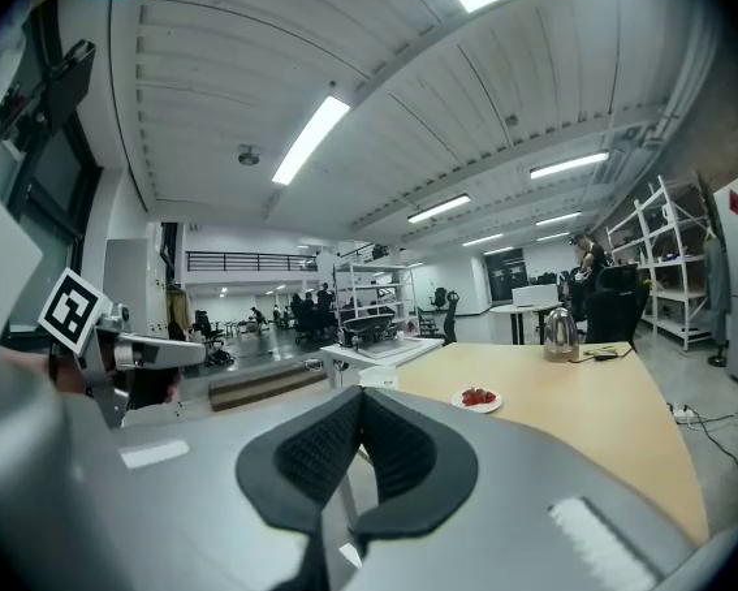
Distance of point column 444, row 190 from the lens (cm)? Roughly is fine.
281cm.
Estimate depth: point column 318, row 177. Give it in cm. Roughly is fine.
239cm.
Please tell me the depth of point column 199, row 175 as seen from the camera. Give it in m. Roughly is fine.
1.71m.
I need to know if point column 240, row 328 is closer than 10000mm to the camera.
Yes.
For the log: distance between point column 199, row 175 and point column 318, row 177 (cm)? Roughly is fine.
154cm.
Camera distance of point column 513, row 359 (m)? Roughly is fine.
0.75m.
